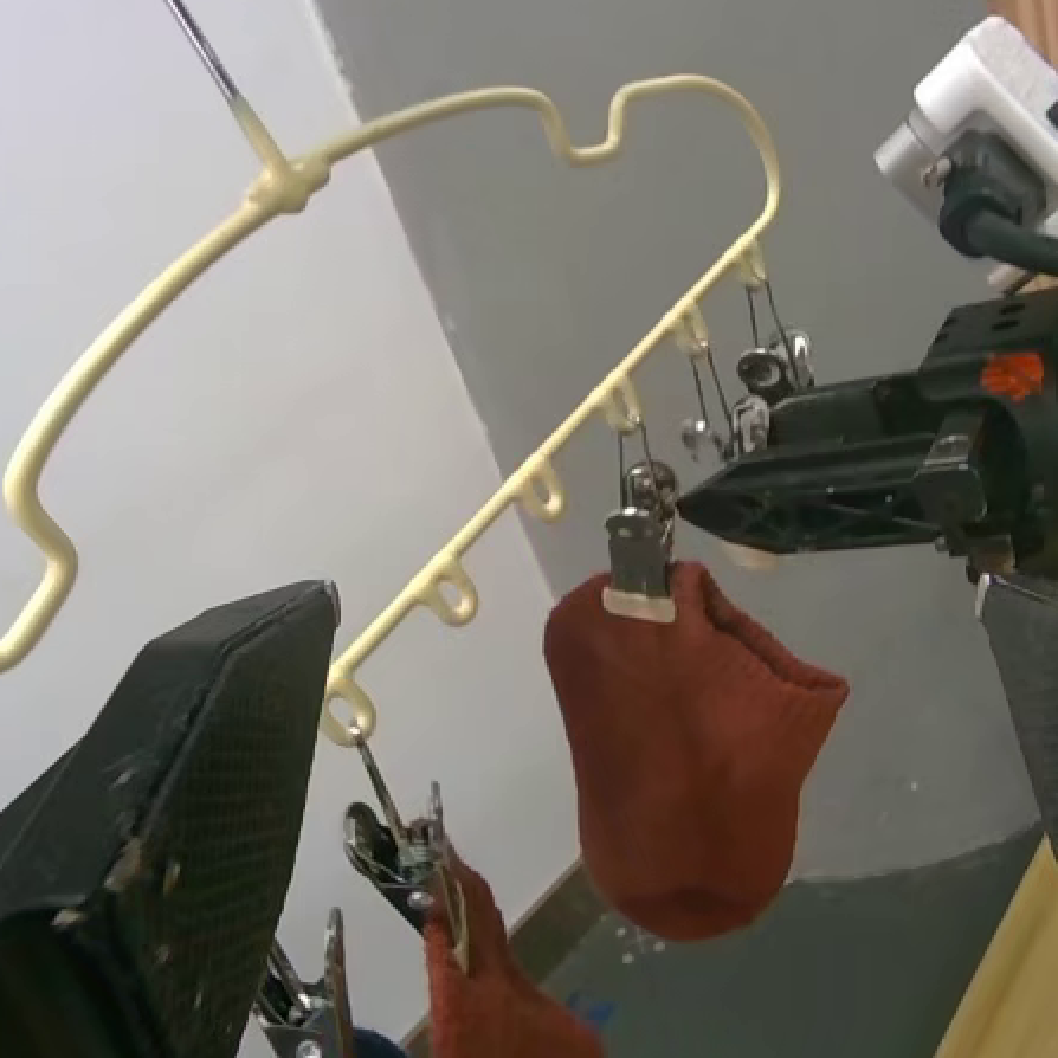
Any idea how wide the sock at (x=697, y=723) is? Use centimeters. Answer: Close to 7.4 centimeters.
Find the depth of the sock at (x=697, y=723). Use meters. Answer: About 0.251 meters from the camera.
